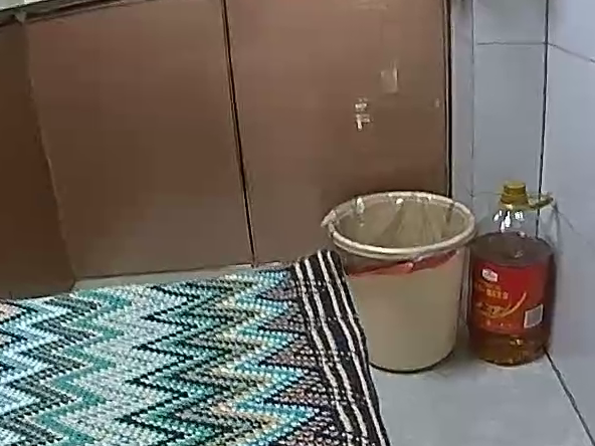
**Question:** Does the oil bottle stretch wider than 30 cm? (Y/N)
If something is missing from the image, reply "null".
**Answer:** N

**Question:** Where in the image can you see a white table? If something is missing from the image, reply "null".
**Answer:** null

